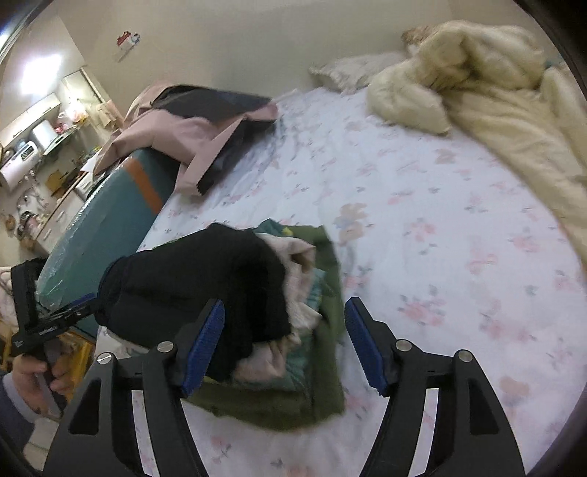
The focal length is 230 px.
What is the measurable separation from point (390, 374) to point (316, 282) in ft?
0.505

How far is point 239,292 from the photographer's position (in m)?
0.148

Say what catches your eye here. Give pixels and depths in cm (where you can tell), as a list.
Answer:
- floral bedsheet (458, 257): 19.7 cm
- cream duvet (495, 84)

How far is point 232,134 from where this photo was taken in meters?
0.523

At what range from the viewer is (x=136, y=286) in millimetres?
178

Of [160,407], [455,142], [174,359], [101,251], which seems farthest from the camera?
[101,251]

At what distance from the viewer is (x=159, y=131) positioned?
50.7cm

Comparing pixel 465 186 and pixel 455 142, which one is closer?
pixel 465 186

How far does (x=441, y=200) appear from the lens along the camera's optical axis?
251 millimetres

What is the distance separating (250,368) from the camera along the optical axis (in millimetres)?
141

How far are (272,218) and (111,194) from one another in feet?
1.377

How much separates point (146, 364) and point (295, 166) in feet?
1.497

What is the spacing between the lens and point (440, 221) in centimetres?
23.4

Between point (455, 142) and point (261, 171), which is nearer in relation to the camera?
point (455, 142)

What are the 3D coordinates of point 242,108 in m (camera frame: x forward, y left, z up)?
(0.624, 0.137, 0.441)

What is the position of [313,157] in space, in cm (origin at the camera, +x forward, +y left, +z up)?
(45.4, -6.1, 18.6)

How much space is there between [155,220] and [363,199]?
1.650 feet

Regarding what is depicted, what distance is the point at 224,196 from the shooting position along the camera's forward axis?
0.499 meters
